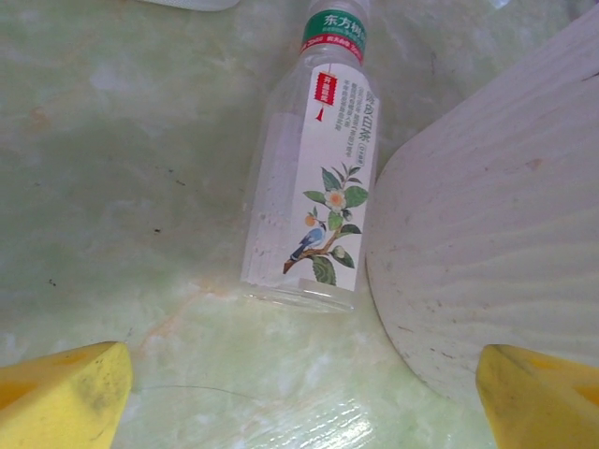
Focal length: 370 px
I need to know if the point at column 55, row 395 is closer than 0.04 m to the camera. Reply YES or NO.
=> NO
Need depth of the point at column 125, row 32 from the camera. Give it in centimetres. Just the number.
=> 21.1
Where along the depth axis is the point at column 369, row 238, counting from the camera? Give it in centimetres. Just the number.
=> 25.3
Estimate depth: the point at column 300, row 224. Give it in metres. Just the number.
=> 0.165
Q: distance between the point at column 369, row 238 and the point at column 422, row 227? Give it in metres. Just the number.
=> 0.051
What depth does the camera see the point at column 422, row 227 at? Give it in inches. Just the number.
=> 8.2
